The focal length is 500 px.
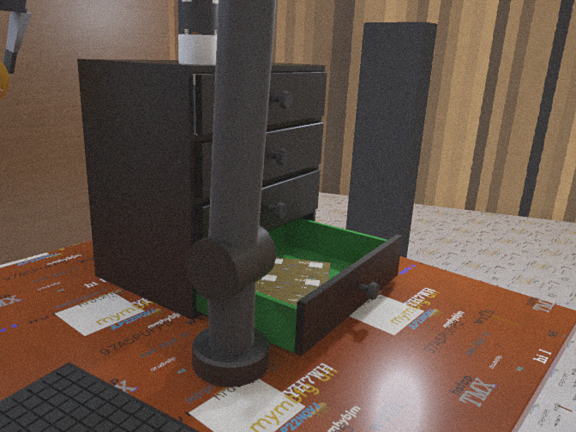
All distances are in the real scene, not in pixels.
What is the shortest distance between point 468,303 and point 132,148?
0.606 metres

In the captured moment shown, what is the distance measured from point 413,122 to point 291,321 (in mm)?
1632

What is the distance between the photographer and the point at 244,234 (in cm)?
56.6

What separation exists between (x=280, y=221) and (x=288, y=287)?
0.130m

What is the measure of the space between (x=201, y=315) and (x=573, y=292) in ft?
7.156

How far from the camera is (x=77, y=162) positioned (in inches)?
48.80

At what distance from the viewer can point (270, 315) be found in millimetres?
679

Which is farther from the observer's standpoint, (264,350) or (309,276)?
(309,276)

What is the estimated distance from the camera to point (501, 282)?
2.444 metres

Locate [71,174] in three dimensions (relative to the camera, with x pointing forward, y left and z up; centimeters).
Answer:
(123.4, 54.9, 10.5)

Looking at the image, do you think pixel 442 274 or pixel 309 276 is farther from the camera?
pixel 442 274

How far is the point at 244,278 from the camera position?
0.565 meters

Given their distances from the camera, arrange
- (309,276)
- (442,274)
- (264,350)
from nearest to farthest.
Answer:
(264,350) < (309,276) < (442,274)

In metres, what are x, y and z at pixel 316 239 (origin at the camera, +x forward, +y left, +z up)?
(0.993, -0.057, -0.047)

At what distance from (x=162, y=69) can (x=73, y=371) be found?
40.4 cm

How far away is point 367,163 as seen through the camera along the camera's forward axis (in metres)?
2.281

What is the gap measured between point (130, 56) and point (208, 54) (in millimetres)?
680

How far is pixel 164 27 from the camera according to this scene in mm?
1347

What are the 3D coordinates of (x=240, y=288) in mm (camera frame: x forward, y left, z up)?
(567, 55, -83)

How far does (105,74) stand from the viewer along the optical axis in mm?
731

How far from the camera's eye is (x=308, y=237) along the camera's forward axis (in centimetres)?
100.3

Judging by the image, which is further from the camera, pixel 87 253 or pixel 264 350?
pixel 87 253

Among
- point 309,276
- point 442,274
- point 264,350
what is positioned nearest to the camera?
point 264,350
